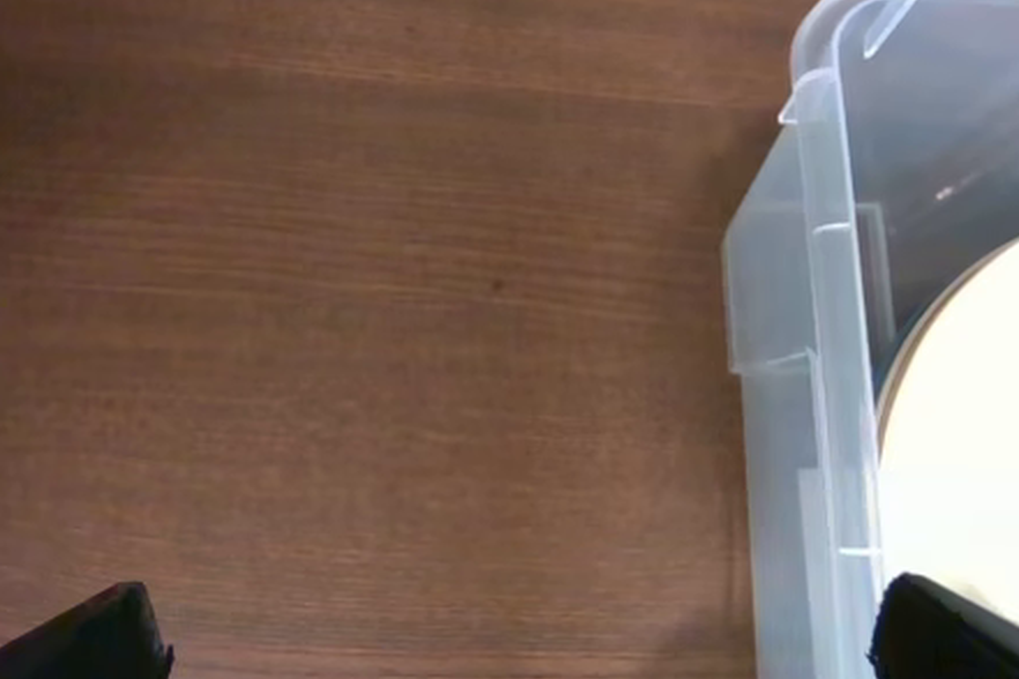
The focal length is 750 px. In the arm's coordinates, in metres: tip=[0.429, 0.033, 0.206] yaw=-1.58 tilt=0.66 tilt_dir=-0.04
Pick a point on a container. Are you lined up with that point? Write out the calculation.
Container: at (1010, 100)
Where the gripper would land if lowered straight down: (509, 547)
Error right in the picture: about 0.167 m
Error up in the picture: about 0.151 m
Picture right, in the arm's axes = (cos(yaw), sin(yaw)) = (cos(-1.58), sin(-1.58)) = (-0.009, -1.000)
Picture up, in the arm's axes = (-sin(yaw), cos(yaw)) = (1.000, -0.009)
Move = error right * picture right + error up * picture up = 0.167 * (-0.009, -1.000) + 0.151 * (1.000, -0.009) = (0.149, -0.168) m
Goal = tip + move = (0.429, 0.033) + (0.149, -0.168) = (0.578, -0.135) m
Distance to move = sqrt(0.149^2 + (-0.168)^2) = 0.225 m
Lined up (within 0.02 m)? 0.225 >= 0.02, so no
